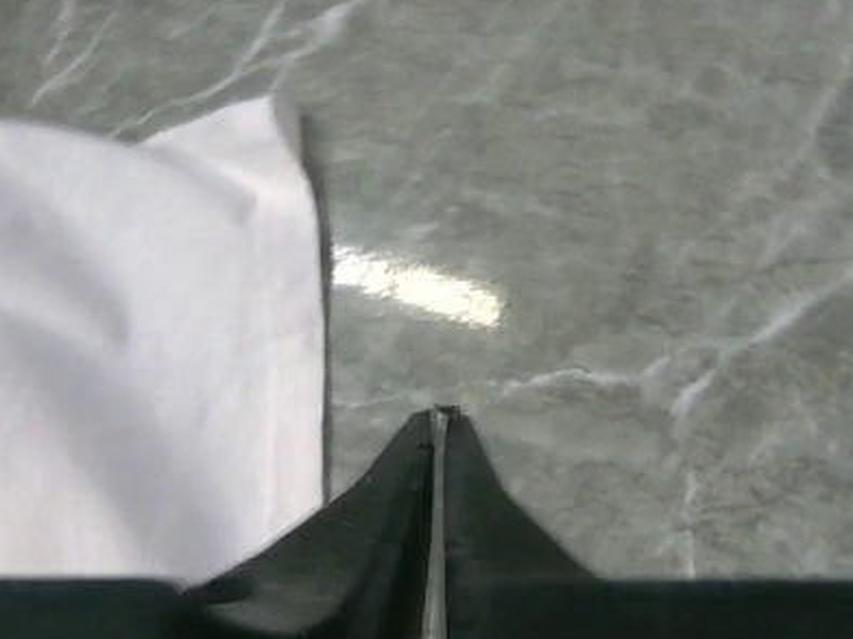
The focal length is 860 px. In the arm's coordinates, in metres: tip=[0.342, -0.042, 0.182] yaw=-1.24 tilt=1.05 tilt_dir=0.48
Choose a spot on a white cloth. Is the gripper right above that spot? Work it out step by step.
White cloth: at (42, 343)
Where the gripper would land: (583, 451)
Gap right in the picture ≈ -0.233 m
Gap up in the picture ≈ 0.047 m
Picture right, in the arm's axes = (cos(yaw), sin(yaw)) = (cos(-1.24), sin(-1.24)) = (0.325, -0.946)
Picture up, in the arm's axes = (-sin(yaw), cos(yaw)) = (0.946, 0.325)
Move = gap right × picture right + gap up × picture up = -0.233 × (0.325, -0.946) + 0.047 × (0.946, 0.325) = (-0.031, 0.236) m
New position = tip + move = (0.342, -0.042) + (-0.031, 0.236) = (0.311, 0.194) m
Length of the move = √((-0.031)² + 0.236²) = 0.238 m
Lined up (within 0.02 m)? 0.238 ≥ 0.02, so no
